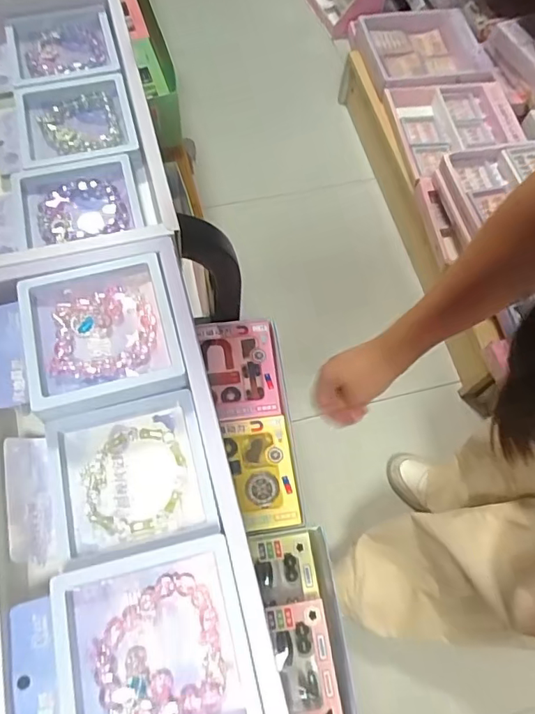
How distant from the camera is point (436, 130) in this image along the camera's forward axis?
1187mm

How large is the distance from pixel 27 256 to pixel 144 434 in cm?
13.8

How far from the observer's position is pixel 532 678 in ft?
3.005

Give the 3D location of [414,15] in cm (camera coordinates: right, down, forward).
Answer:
(36.2, -84.0, 128.7)

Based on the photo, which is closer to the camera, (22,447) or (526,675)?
(22,447)

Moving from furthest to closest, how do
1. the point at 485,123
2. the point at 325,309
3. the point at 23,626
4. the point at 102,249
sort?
the point at 325,309 > the point at 485,123 > the point at 102,249 > the point at 23,626

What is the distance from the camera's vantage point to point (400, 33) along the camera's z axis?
127.6 centimetres

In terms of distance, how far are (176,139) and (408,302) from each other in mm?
947

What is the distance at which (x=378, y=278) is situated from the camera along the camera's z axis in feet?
4.794

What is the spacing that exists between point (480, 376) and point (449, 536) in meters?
0.413

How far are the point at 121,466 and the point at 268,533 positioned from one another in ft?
0.806

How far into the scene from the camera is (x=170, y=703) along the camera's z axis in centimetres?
25.0

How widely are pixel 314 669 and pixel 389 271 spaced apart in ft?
3.776

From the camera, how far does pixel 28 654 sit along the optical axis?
255 mm

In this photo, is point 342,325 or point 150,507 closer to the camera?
point 150,507

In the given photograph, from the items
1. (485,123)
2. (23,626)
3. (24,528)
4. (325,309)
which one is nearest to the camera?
(23,626)

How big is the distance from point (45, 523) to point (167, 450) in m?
0.079

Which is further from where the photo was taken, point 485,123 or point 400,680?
point 485,123

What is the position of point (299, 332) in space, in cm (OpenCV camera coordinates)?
(8.8, -6.9, 144.7)

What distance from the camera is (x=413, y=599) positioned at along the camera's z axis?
822mm

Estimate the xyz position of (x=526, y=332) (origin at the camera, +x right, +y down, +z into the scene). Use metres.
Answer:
(0.126, -0.012, 0.257)

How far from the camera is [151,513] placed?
305mm

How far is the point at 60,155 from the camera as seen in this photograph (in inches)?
15.74
